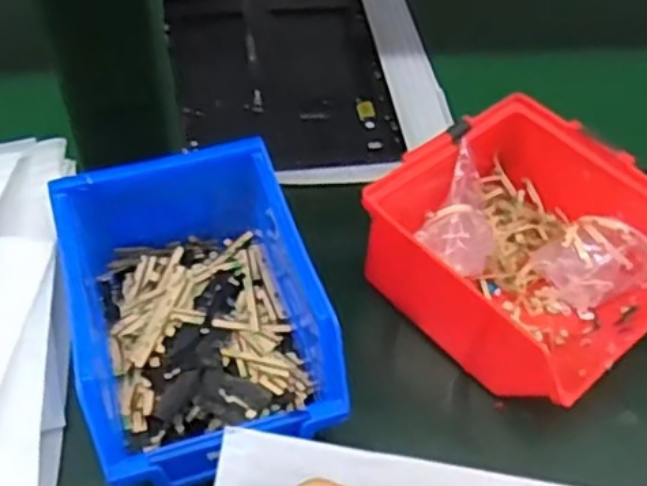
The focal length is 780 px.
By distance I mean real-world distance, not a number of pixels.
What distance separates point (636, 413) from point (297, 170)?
9.14 inches

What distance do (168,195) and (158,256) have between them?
3.3 cm

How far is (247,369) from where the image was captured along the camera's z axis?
1.160ft

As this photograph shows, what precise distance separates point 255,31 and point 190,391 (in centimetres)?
32.5

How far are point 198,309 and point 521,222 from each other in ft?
0.619

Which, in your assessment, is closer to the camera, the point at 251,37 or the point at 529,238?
the point at 529,238

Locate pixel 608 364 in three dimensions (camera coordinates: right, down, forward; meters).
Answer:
(0.126, 0.054, 0.347)

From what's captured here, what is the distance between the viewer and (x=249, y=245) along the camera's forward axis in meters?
0.417

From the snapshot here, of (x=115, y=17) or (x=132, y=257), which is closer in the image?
(x=115, y=17)

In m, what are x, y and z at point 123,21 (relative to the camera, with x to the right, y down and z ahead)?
(-0.089, -0.099, 0.343)

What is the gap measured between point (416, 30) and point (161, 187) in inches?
11.14

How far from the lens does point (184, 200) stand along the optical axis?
39.9 cm

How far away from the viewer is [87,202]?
37.2cm

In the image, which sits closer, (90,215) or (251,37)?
(90,215)

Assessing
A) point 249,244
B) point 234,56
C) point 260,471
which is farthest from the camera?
point 234,56

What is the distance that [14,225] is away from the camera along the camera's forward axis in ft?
1.273

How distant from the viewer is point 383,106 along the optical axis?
52.3cm

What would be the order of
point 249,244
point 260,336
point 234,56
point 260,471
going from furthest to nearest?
1. point 234,56
2. point 249,244
3. point 260,336
4. point 260,471

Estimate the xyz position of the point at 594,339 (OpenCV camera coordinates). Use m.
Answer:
(0.131, 0.047, 0.377)

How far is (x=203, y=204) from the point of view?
15.96 inches

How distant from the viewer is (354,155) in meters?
0.493

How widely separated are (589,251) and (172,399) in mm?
218

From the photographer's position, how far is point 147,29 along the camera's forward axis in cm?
34.9
